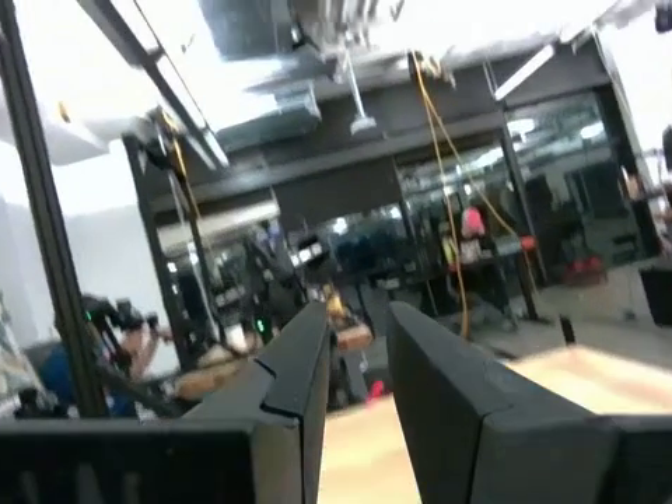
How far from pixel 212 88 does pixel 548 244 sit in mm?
3620

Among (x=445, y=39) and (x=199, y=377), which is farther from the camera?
(x=445, y=39)

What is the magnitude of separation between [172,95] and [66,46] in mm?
746

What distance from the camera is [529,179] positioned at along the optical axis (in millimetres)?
4797

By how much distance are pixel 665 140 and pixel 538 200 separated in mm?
1200

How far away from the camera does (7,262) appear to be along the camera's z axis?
3435 millimetres

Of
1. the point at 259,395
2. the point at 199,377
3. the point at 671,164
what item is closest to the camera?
the point at 259,395

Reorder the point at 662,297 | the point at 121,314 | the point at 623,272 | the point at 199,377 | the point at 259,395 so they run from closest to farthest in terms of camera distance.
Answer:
1. the point at 259,395
2. the point at 199,377
3. the point at 121,314
4. the point at 662,297
5. the point at 623,272

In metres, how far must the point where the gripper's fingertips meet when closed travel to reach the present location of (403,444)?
0.267

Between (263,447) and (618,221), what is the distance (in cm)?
556.0

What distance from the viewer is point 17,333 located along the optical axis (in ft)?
11.169

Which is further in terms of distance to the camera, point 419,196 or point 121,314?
point 419,196

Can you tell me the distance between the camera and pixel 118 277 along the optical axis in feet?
12.394

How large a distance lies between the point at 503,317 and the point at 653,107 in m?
2.402

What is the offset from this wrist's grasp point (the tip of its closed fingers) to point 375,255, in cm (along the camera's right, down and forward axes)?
(39.7, 1.7, 458.5)

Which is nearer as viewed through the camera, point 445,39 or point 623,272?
point 445,39

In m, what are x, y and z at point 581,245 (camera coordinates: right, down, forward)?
(2.548, -0.066, 4.763)

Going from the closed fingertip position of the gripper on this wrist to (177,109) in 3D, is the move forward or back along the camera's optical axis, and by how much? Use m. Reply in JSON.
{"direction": "forward", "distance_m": 2.938}

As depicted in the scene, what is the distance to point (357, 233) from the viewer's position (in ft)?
15.478

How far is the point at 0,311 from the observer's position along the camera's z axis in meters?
3.394

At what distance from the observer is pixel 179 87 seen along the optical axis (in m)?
2.791

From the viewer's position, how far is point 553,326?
3.874 meters

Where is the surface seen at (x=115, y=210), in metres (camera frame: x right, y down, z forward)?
(-1.913, -0.358, 3.867)

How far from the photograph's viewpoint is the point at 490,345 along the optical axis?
3.842m

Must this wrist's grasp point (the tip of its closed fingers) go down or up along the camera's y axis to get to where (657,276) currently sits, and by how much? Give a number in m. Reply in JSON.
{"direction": "down", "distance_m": 0.161}

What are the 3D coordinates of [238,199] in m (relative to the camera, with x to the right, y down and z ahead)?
(-1.019, -0.549, 4.714)

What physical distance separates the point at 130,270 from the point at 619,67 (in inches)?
198.77
